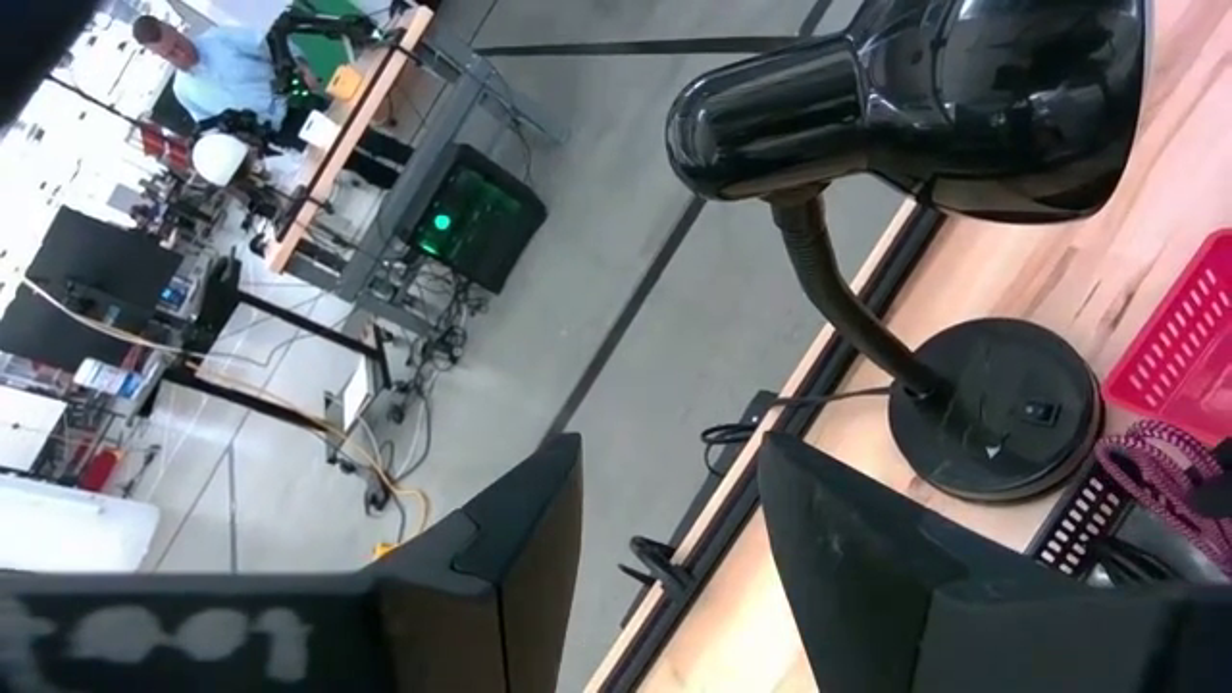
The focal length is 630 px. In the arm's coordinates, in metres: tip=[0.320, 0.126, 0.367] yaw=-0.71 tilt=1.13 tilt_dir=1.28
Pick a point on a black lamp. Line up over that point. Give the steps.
Black lamp: at (969, 97)
Spot straight below the gripper: (1084, 691)
Offset right in the picture ≈ 0.070 m, ignoring height (the point only appears left of the landing spot because of the viewpoint)
Offset up in the picture ≈ 0.154 m
Picture right, in the arm's axes = (cos(yaw), sin(yaw)) = (cos(-0.71), sin(-0.71)) = (0.758, -0.652)
Picture up, in the arm's axes = (-sin(yaw), cos(yaw)) = (0.652, 0.758)
Move = offset right * picture right + offset up * picture up = 0.070 * (0.758, -0.652) + 0.154 * (0.652, 0.758) = (0.153, 0.071) m
New position = tip + move = (0.320, 0.126) + (0.153, 0.071) = (0.473, 0.197) m
Length of the move = sqrt(0.153^2 + 0.071^2) = 0.169 m
Lined up to begin with (within 0.02 m)? 0.169 >= 0.02, so no
